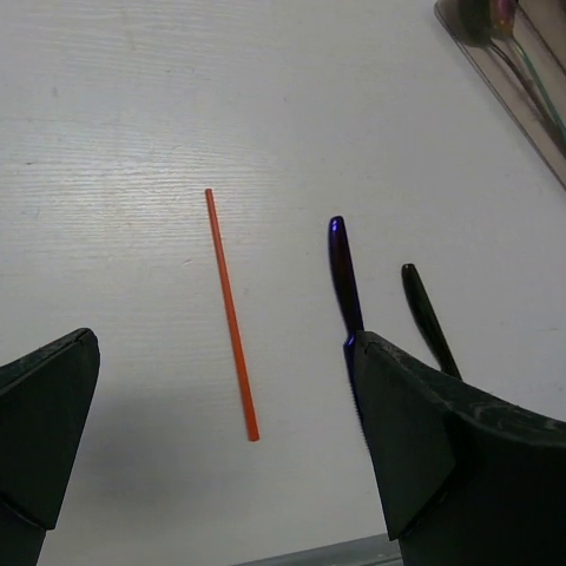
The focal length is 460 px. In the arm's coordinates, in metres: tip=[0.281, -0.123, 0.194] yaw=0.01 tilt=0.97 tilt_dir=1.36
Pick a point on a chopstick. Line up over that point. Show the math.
Chopstick: at (251, 421)
Going straight down, the gripper lands at: (156, 323)
Gap right in the image ≈ 0.071 m
Gap up in the image ≈ -0.074 m
Image right, in the arm's axes = (cos(yaw), sin(yaw)) = (cos(0.01), sin(0.01)) = (1.000, 0.010)
Image up, in the arm's axes = (-sin(yaw), cos(yaw)) = (-0.010, 1.000)
Move = gap right · image right + gap up · image up = 0.071 · (1.000, 0.010) + (-0.074) · (-0.010, 1.000) = (0.072, -0.073) m
Target = tip + move = (0.281, -0.123) + (0.072, -0.073) = (0.353, -0.196) m
Distance to move = √(0.072² + (-0.073)²) = 0.103 m
Lined up before the move (within 0.02 m)? 0.103 ≥ 0.02, so no
